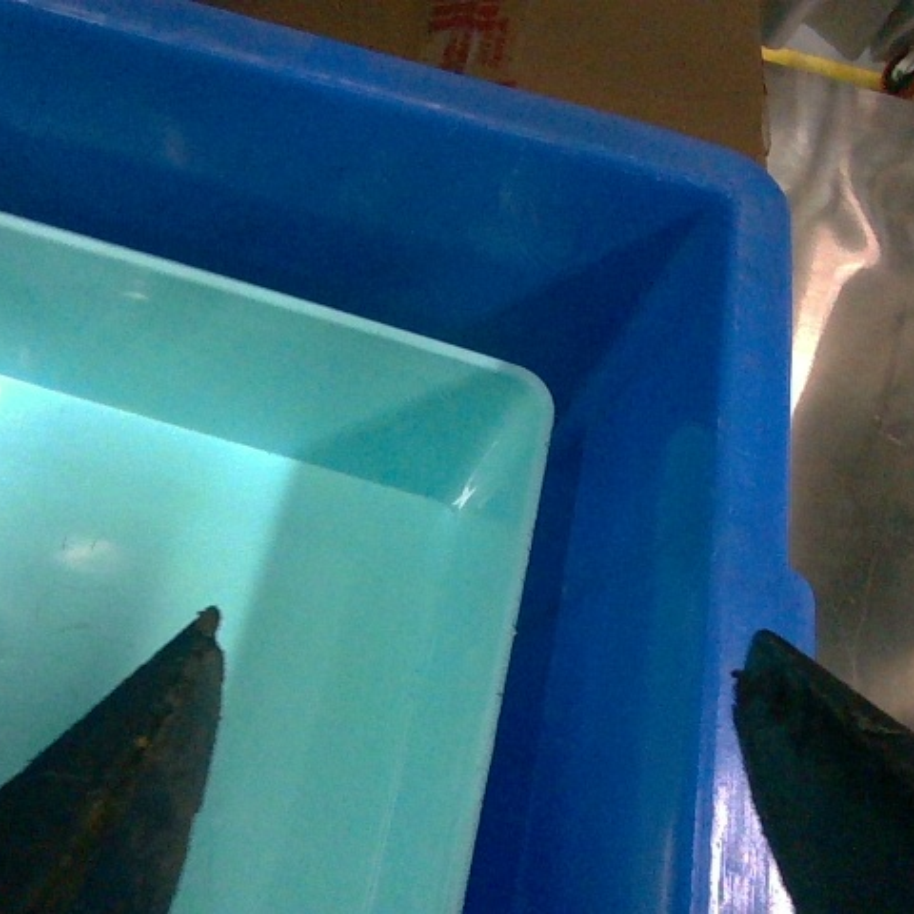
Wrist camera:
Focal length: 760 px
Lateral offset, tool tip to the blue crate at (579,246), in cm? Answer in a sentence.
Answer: In the left-right direction, the blue crate at (579,246) is displaced from the claw by 3.8 cm to the right.
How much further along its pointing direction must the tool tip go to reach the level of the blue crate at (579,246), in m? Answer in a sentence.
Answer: Only counting the approach direction, the blue crate at (579,246) is forward of the fingertip plane by 0.148 m.
